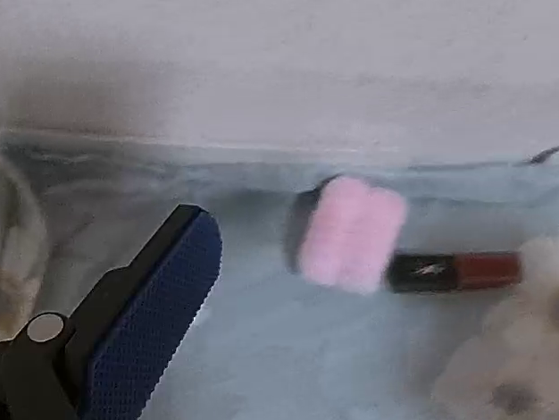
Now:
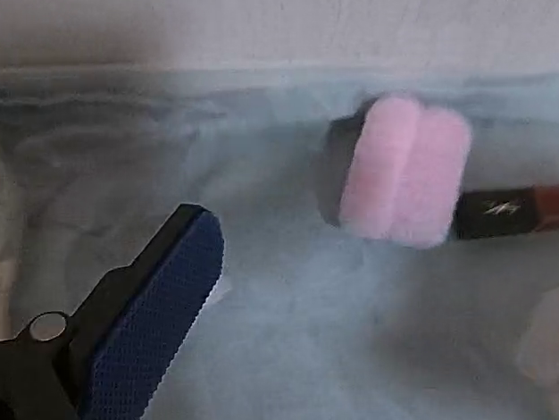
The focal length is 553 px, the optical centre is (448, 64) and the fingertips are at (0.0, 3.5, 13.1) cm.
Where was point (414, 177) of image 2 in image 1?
[358, 240]
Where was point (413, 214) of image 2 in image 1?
[356, 269]
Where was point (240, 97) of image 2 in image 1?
[225, 169]
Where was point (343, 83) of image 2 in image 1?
[306, 164]
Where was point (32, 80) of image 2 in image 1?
[62, 142]
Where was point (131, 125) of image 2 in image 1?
[138, 184]
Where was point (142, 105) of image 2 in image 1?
[147, 169]
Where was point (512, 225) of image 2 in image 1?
[436, 284]
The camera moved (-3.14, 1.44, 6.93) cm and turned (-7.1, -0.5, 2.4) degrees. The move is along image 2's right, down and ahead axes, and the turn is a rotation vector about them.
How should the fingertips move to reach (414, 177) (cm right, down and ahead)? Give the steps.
Same point in image 1: (358, 240)
Lens distortion: too large to triangulate
Depth by eye: about 25.0 cm
Right of the camera = (x - centre x) * depth / focal length = (414 - 448) * 25.0 / 553 = -1.5 cm
Down from the camera = (y - centre y) * depth / focal length = (177 - 64) * 25.0 / 553 = 5.1 cm
From the fingertips = (right, down, depth) - fingertips = (-1.5, 5.1, 25.0) - (0.0, 3.5, 13.1) = (-1.5, 1.6, 11.9) cm
Is that point where the fingertips would close? no
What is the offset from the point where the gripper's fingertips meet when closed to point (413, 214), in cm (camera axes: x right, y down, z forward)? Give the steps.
Same point in image 1: (356, 269)
Lens distortion: too large to triangulate
Depth by eye: about 24.2 cm
Right of the camera: about -1.6 cm
Down from the camera: about 6.8 cm
From the fingertips = (right, down, depth) - fingertips = (-1.6, 6.8, 24.2) - (0.0, 3.5, 13.1) = (-1.6, 3.3, 11.1) cm
Is that point where the fingertips would close? no
